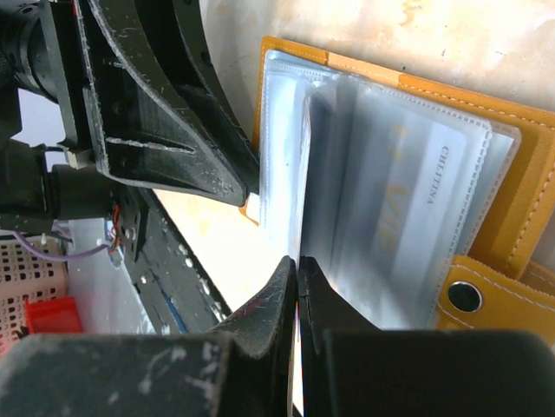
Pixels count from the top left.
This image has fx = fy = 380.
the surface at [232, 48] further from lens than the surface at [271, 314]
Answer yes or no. Yes.
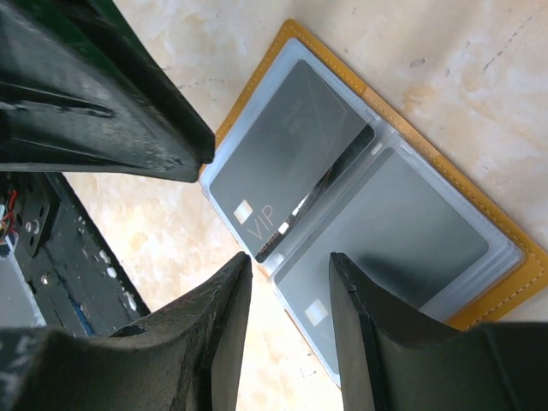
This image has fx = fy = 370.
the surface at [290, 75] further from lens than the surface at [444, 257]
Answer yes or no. Yes.
